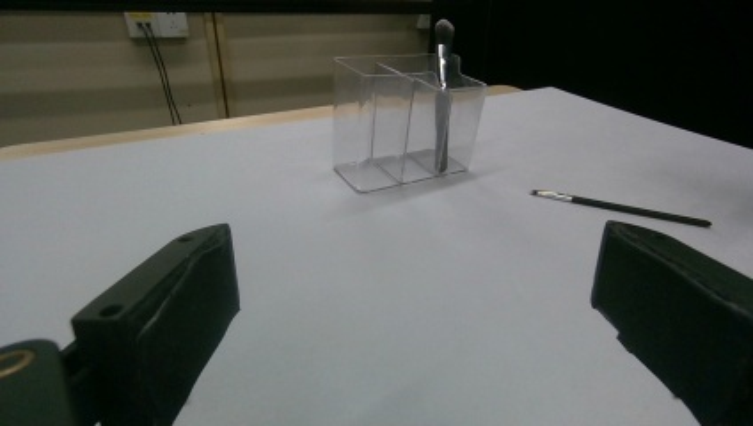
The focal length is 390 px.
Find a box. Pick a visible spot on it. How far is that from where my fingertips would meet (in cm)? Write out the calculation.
Where the fingertips would meet: pixel (409, 238), depth: about 11.4 cm
Box: pixel (404, 134), depth: about 32.0 cm
Ahead = object depth - fingertip depth = 32.0 - 11.4 = 20.6 cm
Right of the fingertips: about 1.3 cm
Down from the fingertips: about -7.3 cm
Straight-line distance = sqrt(ahead^2 + right^2 + down^2) = sqrt(20.6^2 + 1.3^2 + (-7.3)^2) = 21.9 cm
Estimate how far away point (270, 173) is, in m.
0.353
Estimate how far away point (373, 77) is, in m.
0.280
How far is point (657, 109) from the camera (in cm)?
97.6
